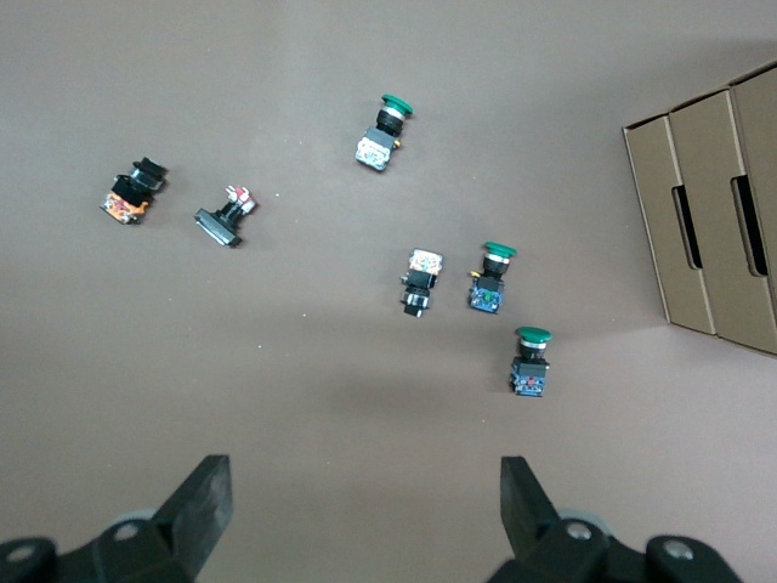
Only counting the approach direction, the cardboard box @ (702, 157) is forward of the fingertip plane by 28.1 cm.
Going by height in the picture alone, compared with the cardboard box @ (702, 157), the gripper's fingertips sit lower.
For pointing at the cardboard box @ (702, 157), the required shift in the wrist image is up.
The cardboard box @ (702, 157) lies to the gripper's right.
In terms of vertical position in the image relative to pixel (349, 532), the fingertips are further up.
